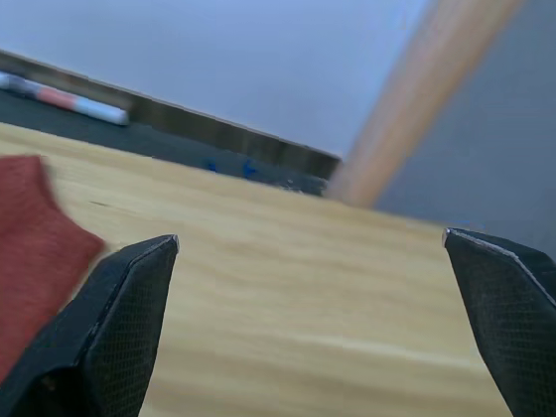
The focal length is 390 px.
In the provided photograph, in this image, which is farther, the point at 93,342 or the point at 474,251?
the point at 474,251

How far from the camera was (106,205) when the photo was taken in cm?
22.2

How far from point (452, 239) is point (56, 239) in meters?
0.189

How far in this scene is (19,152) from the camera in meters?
0.231

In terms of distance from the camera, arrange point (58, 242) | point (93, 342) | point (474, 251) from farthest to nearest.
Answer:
point (58, 242) → point (474, 251) → point (93, 342)

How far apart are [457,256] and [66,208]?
20.1cm

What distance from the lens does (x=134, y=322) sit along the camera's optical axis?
0.244 feet

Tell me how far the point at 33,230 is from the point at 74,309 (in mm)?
167

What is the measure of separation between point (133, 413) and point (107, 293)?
25mm

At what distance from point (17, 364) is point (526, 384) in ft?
0.282

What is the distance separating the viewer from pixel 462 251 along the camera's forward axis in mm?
95

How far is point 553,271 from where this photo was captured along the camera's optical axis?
0.071 m

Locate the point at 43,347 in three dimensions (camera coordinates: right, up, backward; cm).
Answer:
(-3.6, -2.1, -5.9)

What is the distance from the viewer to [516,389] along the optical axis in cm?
7.3

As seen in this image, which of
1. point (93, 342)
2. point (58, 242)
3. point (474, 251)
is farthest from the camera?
point (58, 242)

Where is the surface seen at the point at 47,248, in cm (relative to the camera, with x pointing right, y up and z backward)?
(-11.7, -2.0, -19.6)

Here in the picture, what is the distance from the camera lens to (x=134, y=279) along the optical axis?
7.5cm

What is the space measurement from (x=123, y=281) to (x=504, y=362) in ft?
0.251

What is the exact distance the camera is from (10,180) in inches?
8.47

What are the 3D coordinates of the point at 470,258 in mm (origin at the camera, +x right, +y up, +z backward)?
(45, -12, -91)

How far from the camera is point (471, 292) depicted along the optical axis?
9.2 cm

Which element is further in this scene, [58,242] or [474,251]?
[58,242]
